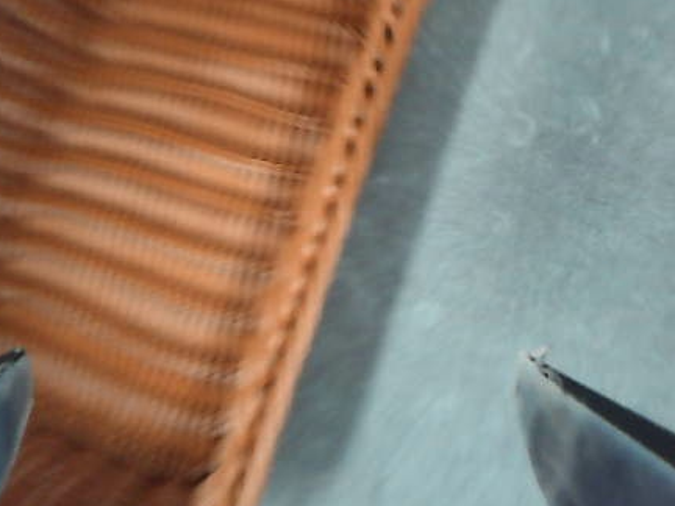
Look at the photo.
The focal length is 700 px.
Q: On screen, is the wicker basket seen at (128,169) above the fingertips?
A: yes
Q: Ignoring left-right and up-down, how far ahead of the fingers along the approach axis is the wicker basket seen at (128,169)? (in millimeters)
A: 194 mm
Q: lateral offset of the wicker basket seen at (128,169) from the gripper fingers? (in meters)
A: 0.072 m left
